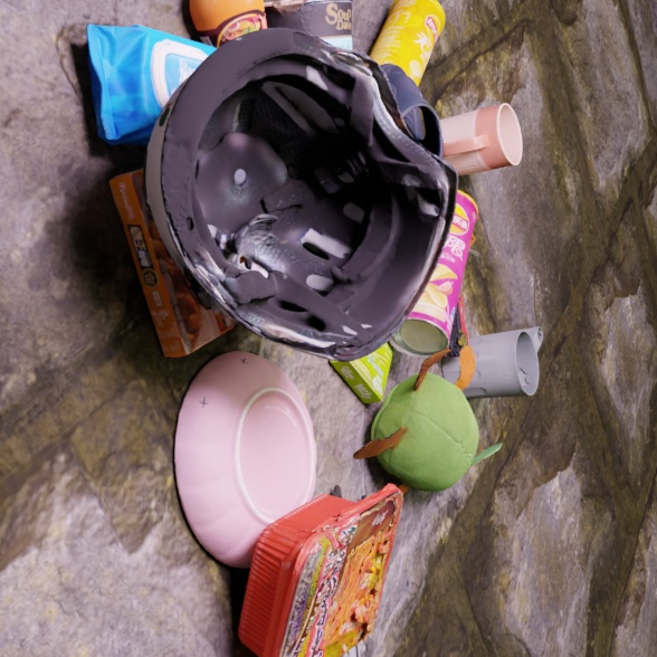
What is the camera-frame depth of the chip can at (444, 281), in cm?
118.3
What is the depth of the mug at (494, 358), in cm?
134.0
